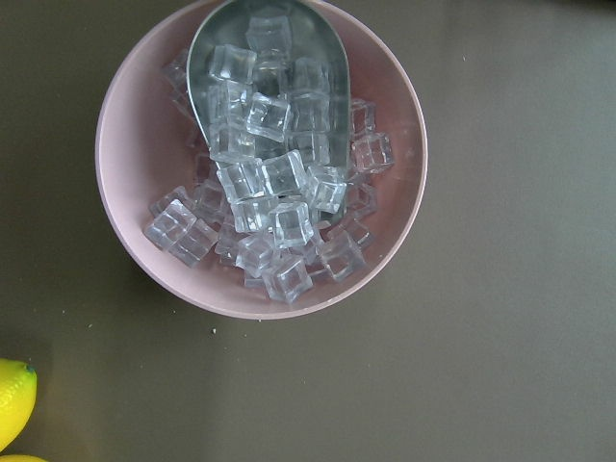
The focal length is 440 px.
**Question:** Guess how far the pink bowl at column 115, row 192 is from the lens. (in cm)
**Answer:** 27.5 cm

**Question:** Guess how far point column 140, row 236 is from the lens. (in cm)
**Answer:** 28.4 cm

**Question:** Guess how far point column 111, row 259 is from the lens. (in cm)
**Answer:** 35.9 cm

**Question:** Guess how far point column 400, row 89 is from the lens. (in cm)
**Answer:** 27.9 cm

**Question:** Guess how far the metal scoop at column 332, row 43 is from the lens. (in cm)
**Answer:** 25.8 cm

